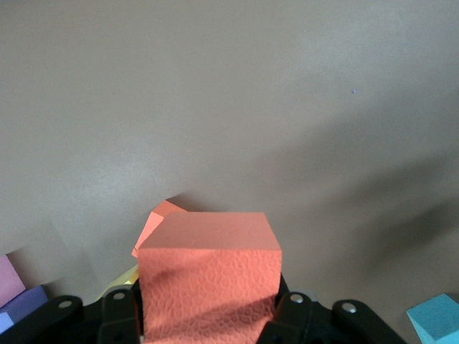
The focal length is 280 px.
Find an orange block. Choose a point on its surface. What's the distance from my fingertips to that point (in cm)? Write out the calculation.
Where the fingertips would meet: at (214, 280), depth ~ 16.4 cm
Orange block: at (209, 265), depth ~ 11.4 cm
Ahead = object depth - fingertip depth = 11.4 - 16.4 = -5.0 cm
Right of the fingertips ~ 0.1 cm
Down from the fingertips ~ -2.5 cm
Total distance = sqrt(ahead**2 + right**2 + down**2) = sqrt((-5.0)**2 + 0.1**2 + (-2.5)**2) = 5.6 cm
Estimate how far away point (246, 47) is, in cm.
35.0
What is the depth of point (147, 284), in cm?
11.6
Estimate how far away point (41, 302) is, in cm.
40.0
